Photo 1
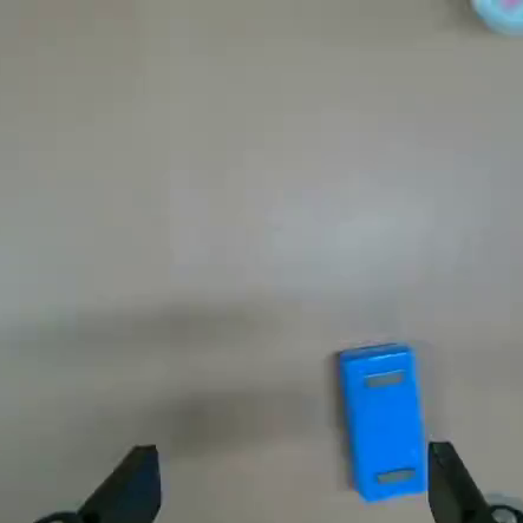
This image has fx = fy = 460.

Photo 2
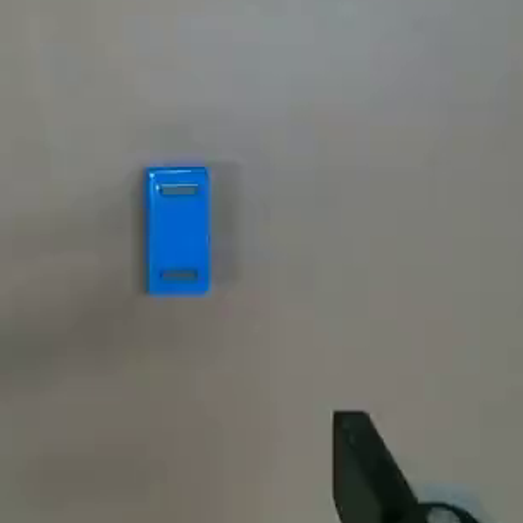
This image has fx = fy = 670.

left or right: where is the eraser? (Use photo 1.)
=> Right.
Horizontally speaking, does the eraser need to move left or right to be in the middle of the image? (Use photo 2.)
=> Right.
